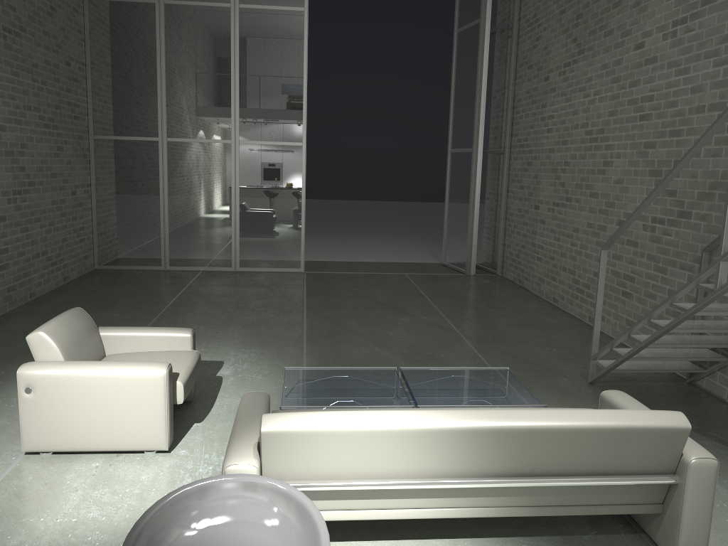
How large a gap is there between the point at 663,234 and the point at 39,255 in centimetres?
702

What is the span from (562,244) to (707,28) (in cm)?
328

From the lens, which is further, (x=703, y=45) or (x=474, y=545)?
(x=703, y=45)

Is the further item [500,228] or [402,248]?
[402,248]

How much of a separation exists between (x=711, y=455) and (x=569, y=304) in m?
5.18

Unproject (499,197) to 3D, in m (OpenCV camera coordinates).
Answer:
(2.21, -1.24, 10.29)

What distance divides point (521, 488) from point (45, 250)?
7.10 m

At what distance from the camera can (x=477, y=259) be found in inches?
438

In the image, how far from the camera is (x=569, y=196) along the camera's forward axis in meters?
7.80

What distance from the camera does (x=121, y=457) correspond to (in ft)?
12.0

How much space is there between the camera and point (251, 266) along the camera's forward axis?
10.00 metres

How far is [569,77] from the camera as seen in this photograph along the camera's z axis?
7851 millimetres

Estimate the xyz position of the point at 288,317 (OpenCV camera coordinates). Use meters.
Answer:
(-0.85, 0.50, 7.10)

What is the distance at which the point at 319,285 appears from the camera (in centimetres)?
905

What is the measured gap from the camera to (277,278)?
9497mm

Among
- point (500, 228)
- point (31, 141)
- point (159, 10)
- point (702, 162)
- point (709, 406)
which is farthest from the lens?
point (500, 228)

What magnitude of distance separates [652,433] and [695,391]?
9.38ft

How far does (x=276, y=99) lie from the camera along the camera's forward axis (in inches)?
378

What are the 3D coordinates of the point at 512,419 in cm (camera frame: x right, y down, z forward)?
(61, 60, 259)

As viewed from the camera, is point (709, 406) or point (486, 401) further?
point (709, 406)

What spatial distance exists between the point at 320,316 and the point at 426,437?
15.4 ft

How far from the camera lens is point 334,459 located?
2.57 m

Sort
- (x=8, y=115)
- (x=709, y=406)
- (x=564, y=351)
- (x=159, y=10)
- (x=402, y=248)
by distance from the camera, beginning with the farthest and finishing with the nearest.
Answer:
(x=402, y=248)
(x=159, y=10)
(x=8, y=115)
(x=564, y=351)
(x=709, y=406)
